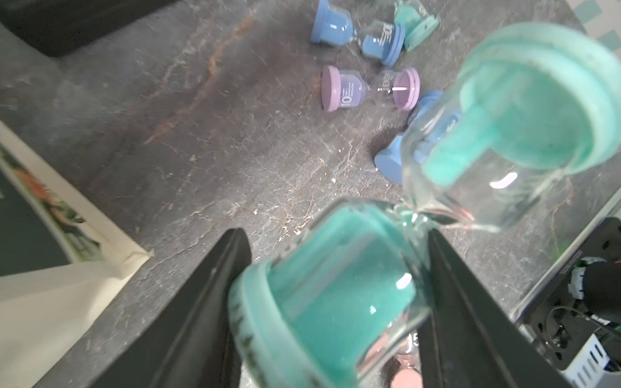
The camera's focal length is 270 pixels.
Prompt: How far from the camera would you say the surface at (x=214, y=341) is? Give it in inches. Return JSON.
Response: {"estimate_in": 2.8}

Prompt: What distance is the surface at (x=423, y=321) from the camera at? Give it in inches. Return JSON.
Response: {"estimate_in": 3.2}

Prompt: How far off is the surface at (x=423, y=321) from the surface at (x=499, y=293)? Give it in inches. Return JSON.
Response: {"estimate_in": 12.6}

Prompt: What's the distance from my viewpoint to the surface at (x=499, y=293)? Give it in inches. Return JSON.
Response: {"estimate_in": 12.8}

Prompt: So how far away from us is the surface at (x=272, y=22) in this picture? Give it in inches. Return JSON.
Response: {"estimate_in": 11.6}

